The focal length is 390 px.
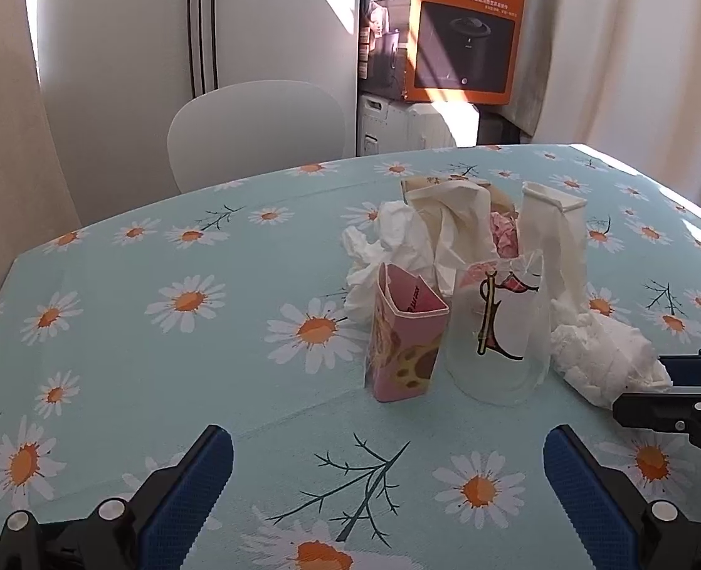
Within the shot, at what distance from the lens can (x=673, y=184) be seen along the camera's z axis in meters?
0.713

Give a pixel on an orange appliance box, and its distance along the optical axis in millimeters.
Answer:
(468,26), 916 millimeters

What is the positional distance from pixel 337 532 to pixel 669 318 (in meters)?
0.296

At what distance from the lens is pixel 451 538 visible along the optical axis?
0.129 meters

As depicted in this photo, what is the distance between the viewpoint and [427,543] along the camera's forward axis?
0.422 feet

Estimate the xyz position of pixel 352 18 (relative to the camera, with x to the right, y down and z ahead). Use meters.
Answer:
(-0.017, -0.860, 1.029)

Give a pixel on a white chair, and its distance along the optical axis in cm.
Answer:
[261, 125], 77.1 cm

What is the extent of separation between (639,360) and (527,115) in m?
1.290

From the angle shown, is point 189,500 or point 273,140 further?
point 273,140

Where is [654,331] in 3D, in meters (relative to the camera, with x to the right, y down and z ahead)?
(0.230, 0.030, 0.225)

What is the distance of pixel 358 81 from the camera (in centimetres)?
118.2

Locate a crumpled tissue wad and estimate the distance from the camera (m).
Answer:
(606, 352), 0.164 m

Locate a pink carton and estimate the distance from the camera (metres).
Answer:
(405, 345), 0.162 metres

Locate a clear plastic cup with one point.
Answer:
[497, 340]

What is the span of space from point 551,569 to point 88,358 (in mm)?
285

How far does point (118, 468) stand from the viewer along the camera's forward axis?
15.2cm

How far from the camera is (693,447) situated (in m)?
0.144

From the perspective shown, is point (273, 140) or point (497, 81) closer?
point (273, 140)

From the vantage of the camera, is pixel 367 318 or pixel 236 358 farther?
pixel 367 318

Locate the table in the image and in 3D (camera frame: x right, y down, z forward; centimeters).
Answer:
(136, 352), at (-13.7, 3.9, 21.6)

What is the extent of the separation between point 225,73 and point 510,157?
0.851 metres

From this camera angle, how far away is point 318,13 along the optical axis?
97.1 cm

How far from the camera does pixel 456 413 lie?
0.596 ft
